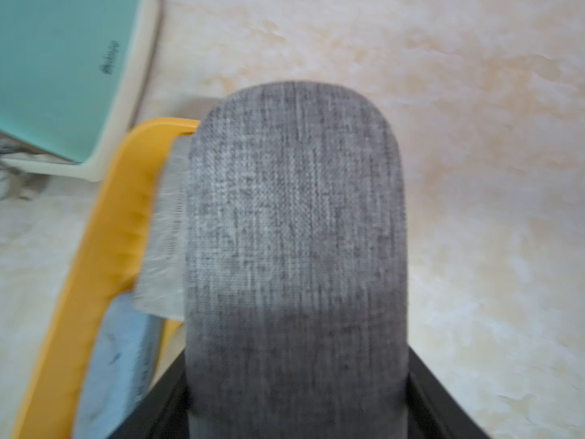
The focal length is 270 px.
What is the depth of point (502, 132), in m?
0.296
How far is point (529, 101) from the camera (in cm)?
30.0
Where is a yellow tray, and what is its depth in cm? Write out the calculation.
Position in the image: (112, 248)
Endpoints: (71, 268), (125, 290)
Apparent span = sqrt((125 - 71)^2 + (290 - 268)^2) = 58 px
Physical span: about 5.9 cm
Depth = focal length * physical span / apparent span = 270 * 5.9 / 58 = 27.5 cm
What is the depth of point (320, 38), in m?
0.364
